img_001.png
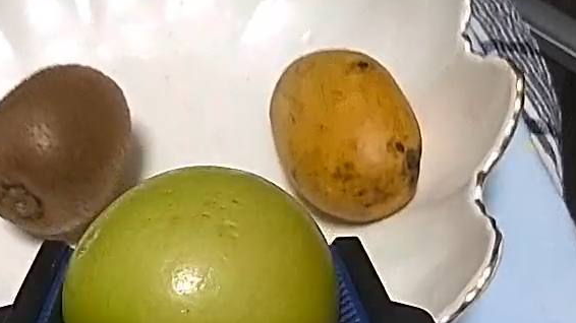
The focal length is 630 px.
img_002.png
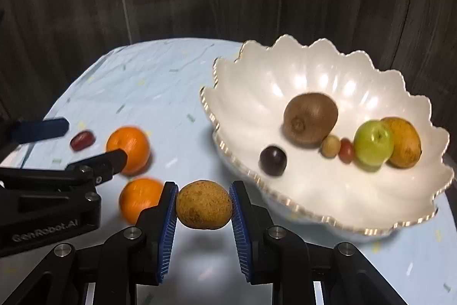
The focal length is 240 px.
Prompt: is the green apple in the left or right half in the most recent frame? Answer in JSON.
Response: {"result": "right"}

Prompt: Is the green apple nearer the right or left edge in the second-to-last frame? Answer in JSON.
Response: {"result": "left"}

